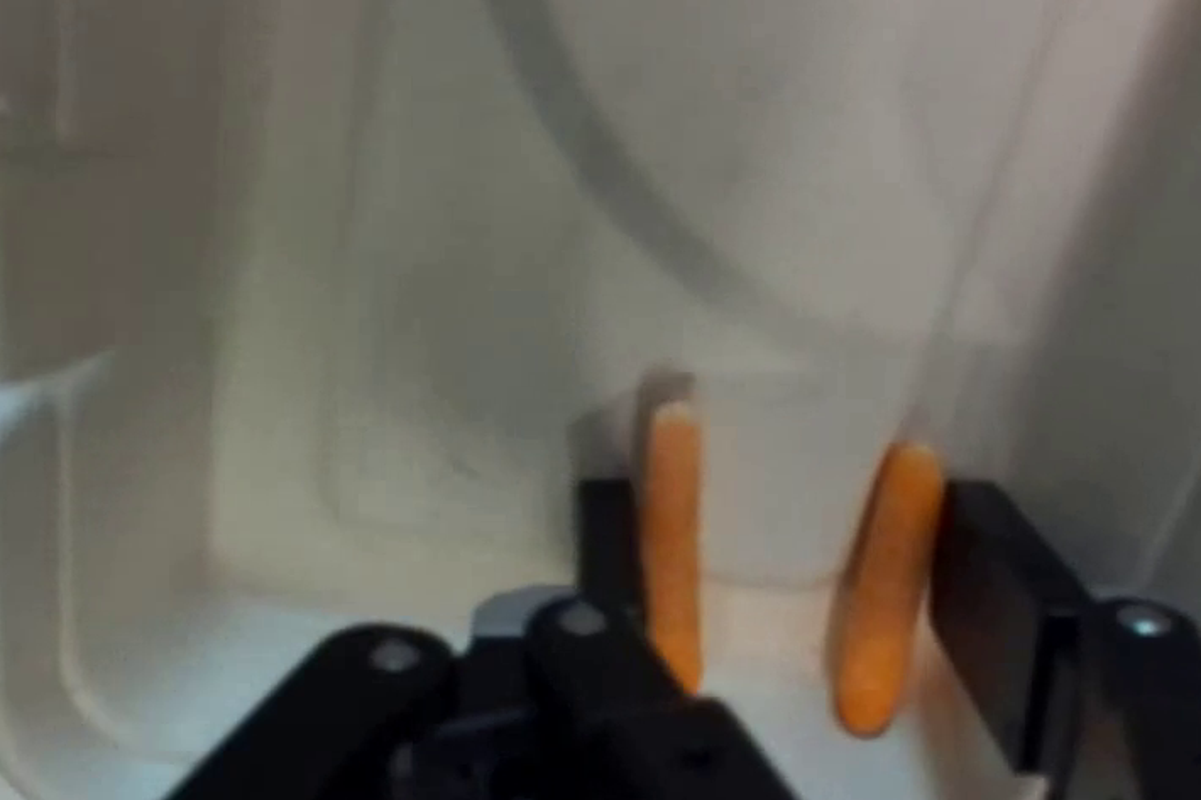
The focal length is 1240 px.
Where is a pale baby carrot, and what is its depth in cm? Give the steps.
Pixel: (890, 564)
Opposite edges: (855, 732), (914, 445)
Apparent size = √((914 − 855)² + (732 − 445)²) = 293 px
Physical size ≈ 4.1 cm
Depth = focal length × physical size ÷ apparent size = 1240 × 4.1 ÷ 293 = 17.4 cm
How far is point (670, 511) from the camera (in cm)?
16.0
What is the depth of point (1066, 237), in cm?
14.6
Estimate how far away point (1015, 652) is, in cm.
13.8
